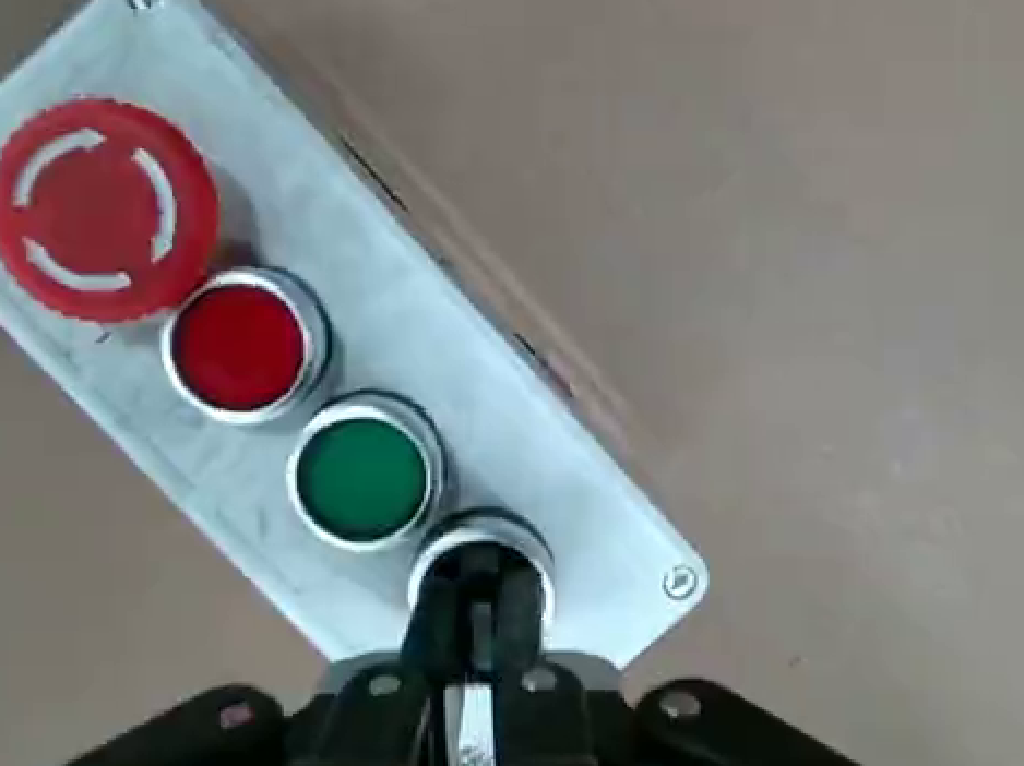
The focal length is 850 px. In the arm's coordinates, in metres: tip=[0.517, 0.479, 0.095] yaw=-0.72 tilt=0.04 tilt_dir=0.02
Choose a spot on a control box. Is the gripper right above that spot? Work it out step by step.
Control box: pixel (494, 361)
Spot straight below the gripper: (500, 476)
Error right in the image: about 0.000 m
Error up in the image: about 0.044 m
Image right, in the arm's axes = (cos(yaw), sin(yaw)) = (cos(-0.72), sin(-0.72)) = (0.752, -0.659)
Image up, in the arm's axes = (-sin(yaw), cos(yaw)) = (0.659, 0.752)
Move = error right * image right + error up * image up = 0.000 * (0.752, -0.659) + 0.044 * (0.659, 0.752) = (0.029, 0.033) m
Target = tip + move = (0.517, 0.479) + (0.029, 0.033) = (0.546, 0.512) m
Length of the move = sqrt(0.029^2 + 0.033^2) = 0.044 m
Lined up (within 0.02 m)? 0.044 >= 0.02, so no
